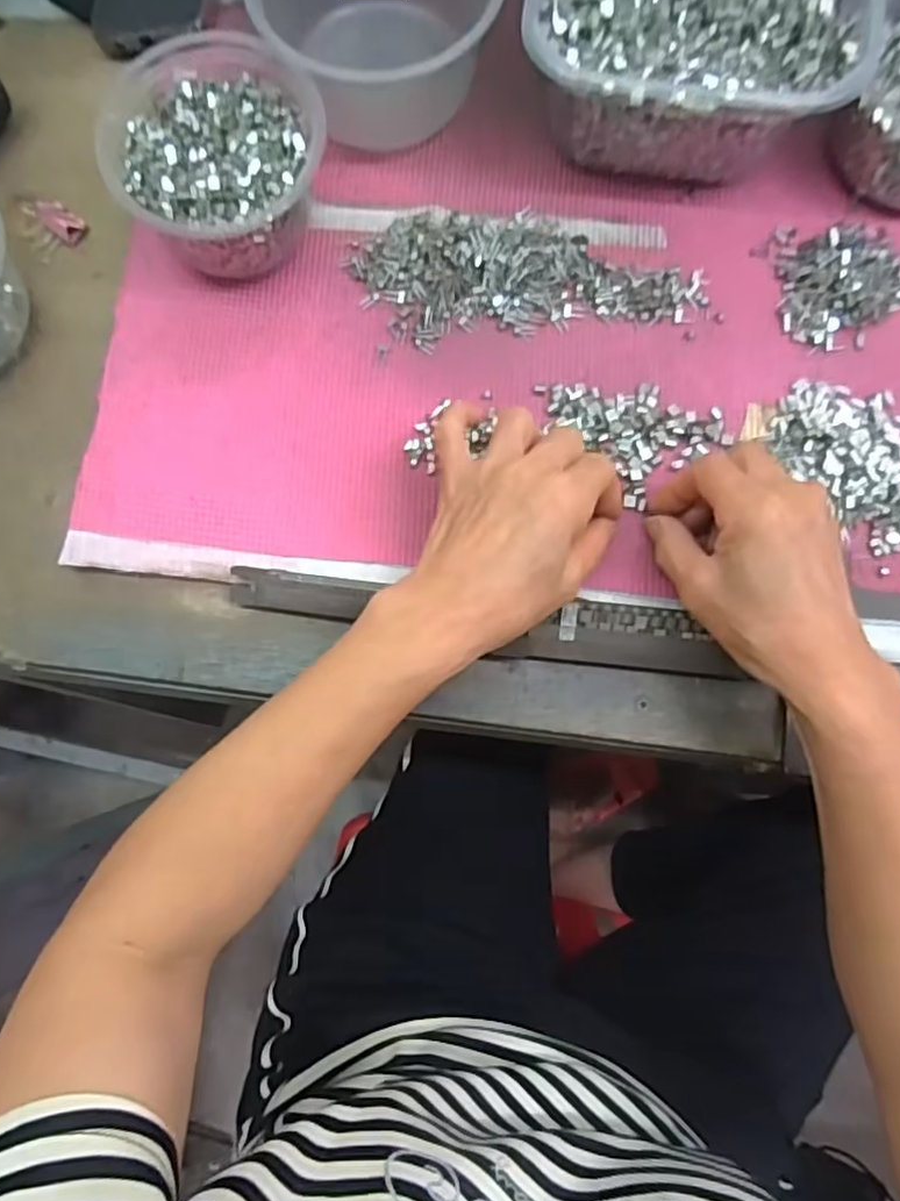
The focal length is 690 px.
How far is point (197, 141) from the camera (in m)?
0.354
